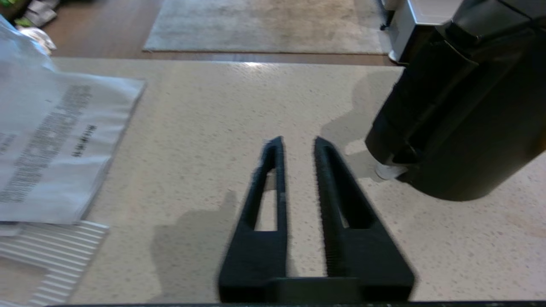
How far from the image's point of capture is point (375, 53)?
171.1 cm

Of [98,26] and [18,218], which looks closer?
[18,218]

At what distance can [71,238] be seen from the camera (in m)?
0.268

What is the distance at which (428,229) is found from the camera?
278 mm

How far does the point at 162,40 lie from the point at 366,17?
4.468 ft

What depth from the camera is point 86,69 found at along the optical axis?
39.3cm

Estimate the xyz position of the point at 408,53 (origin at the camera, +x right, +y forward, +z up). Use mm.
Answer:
(752, 1570, 583)

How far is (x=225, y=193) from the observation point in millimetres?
297

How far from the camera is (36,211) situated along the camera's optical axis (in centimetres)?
27.5

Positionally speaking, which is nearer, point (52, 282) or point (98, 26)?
point (52, 282)

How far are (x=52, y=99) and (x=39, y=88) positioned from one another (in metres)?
0.027

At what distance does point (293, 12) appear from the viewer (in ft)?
6.300

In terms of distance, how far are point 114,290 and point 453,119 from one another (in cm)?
30.7

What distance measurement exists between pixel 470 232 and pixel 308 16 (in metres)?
1.915

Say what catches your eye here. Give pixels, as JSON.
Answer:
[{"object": "kettle", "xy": [465, 111]}]

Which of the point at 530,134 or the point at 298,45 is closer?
the point at 530,134

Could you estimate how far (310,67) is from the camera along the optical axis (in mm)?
402

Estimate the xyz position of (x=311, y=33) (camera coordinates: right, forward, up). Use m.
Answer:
(0.236, 1.799, 0.801)
